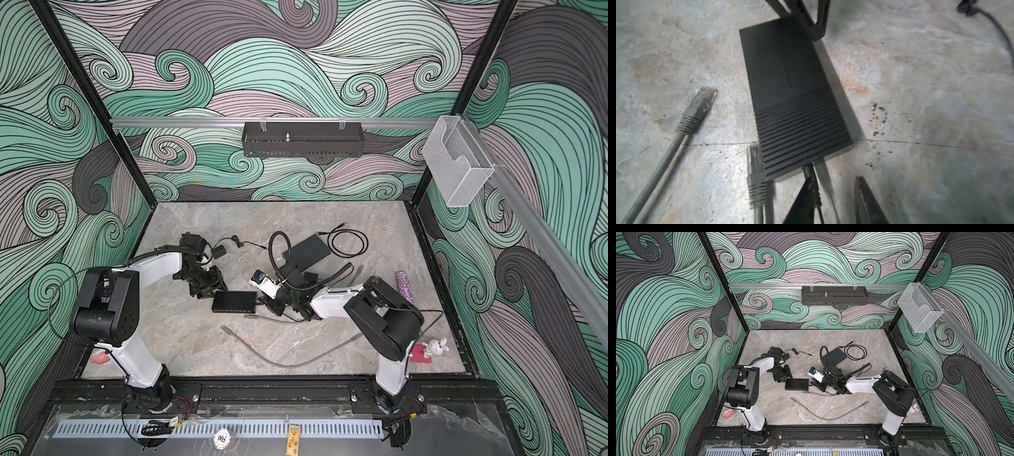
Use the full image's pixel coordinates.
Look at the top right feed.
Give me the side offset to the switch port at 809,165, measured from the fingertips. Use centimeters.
Estimate: 1.7 centimeters to the left.
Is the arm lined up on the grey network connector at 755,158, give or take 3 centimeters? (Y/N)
N.
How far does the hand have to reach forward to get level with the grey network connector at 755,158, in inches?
About 1.2 inches, forward only.
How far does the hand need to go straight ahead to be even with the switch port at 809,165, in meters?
Looks like 0.020 meters.
